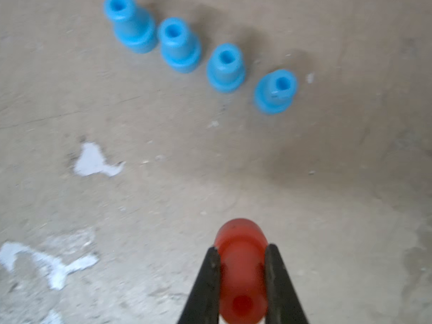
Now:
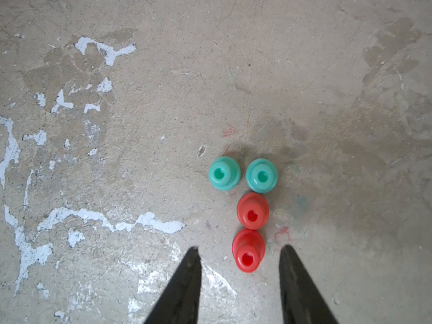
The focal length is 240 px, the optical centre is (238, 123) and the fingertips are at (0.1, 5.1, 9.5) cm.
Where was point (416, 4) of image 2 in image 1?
out of view
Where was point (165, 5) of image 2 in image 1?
[141, 188]
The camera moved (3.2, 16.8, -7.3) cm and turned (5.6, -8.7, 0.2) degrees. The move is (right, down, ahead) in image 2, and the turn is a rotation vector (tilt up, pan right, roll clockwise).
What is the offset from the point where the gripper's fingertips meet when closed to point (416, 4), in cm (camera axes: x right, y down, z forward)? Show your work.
Match in image 1: out of view, so can't triangulate
Depth ≈ 22.5 cm
Right of the camera ≈ 16.7 cm
Down from the camera ≈ -10.4 cm
From the fingertips = (right, down, depth) - fingertips = (16.7, -10.4, 22.5) - (0.1, 5.1, 9.5) = (16.6, -15.5, 13.0) cm
Would closing now pinch that exact spot? no
